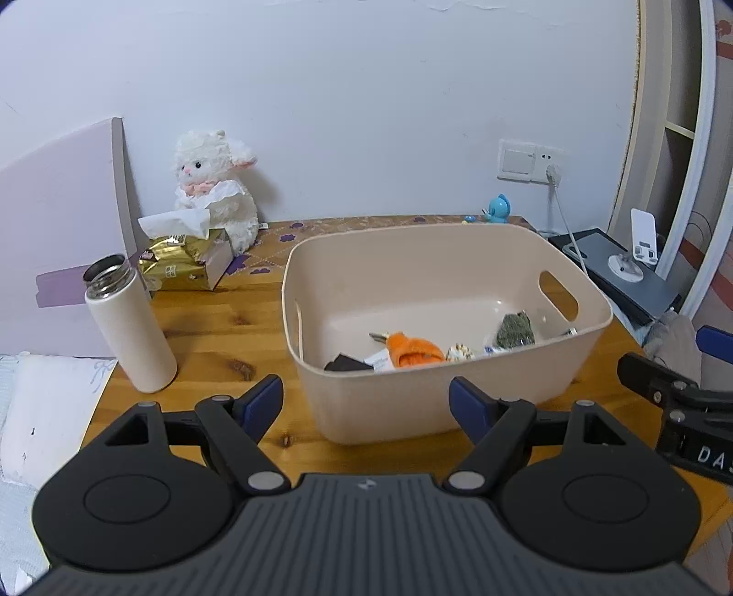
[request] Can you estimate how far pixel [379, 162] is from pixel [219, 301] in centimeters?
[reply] 41
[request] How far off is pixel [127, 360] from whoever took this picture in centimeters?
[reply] 30
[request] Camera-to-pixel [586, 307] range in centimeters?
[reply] 31
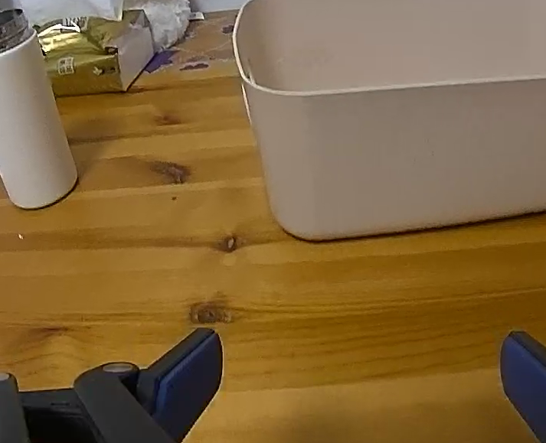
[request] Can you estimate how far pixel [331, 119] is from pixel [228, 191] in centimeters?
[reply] 15
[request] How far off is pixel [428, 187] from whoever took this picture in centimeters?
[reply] 34
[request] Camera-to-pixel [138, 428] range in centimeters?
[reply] 8
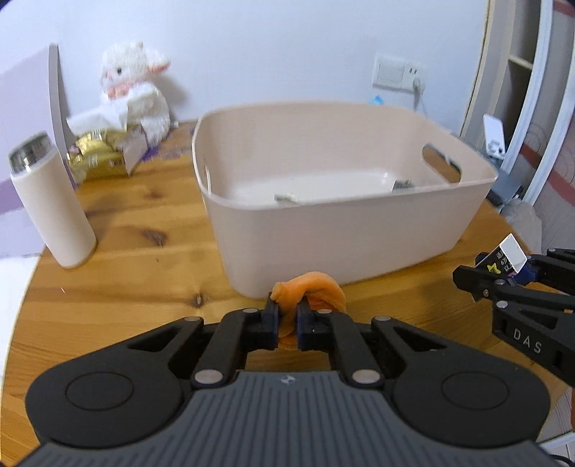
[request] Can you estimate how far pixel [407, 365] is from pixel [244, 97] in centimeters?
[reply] 64
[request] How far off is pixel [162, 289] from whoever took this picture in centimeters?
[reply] 24
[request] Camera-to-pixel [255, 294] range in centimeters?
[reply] 22
